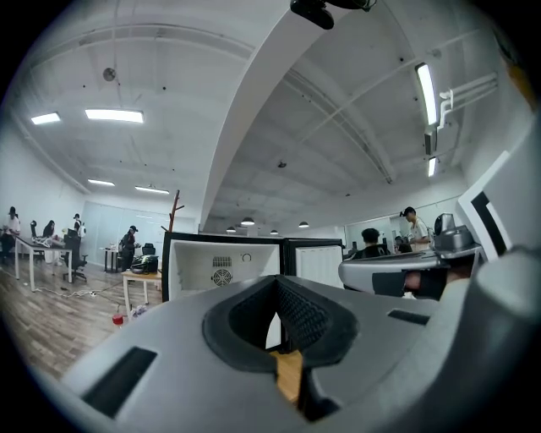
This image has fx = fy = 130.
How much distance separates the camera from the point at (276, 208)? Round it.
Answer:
600 centimetres
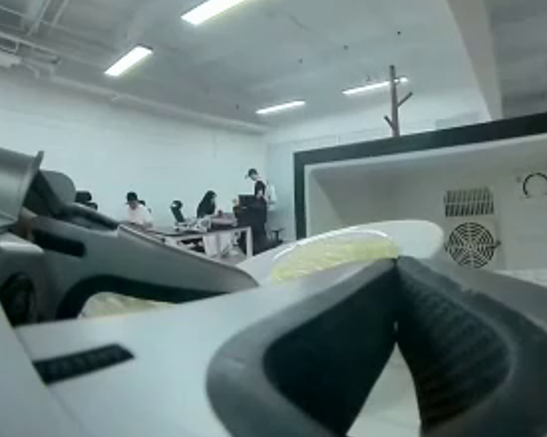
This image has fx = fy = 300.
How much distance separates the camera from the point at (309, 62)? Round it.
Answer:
471 centimetres
